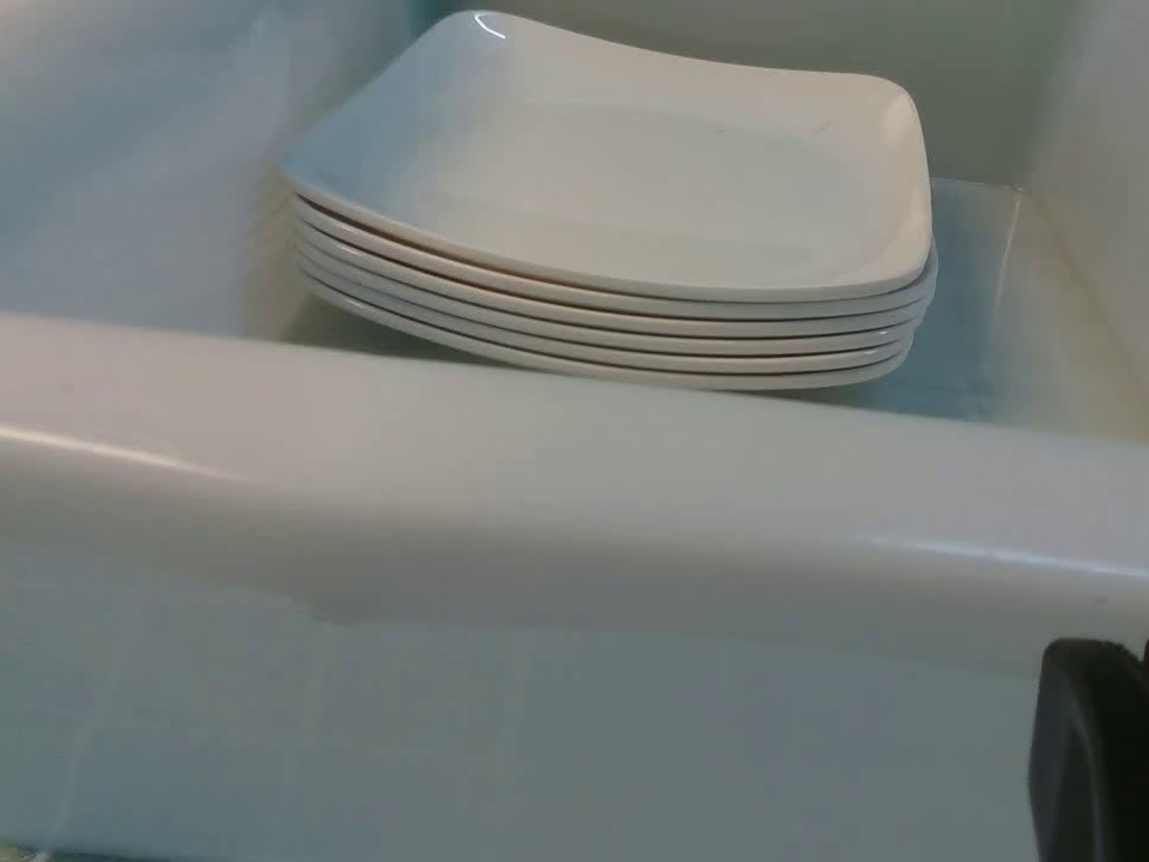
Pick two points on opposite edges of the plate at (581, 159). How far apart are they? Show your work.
Actual span ≈ 23.3 cm
Opposite edges: (332, 113), (930, 215)
Apparent span = √((930 − 332)² + (215 − 113)²) = 607 px
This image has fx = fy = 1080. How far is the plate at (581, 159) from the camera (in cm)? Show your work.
Depth = focal length × actual span / apparent span = 1080 × 23.3 / 607 = 41.5 cm
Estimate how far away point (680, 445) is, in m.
0.14
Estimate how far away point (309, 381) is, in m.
0.14
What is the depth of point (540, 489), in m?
0.13
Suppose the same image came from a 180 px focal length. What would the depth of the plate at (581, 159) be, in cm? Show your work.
Depth = focal length × actual span / apparent span = 180 × 23.3 / 607 = 6.9 cm
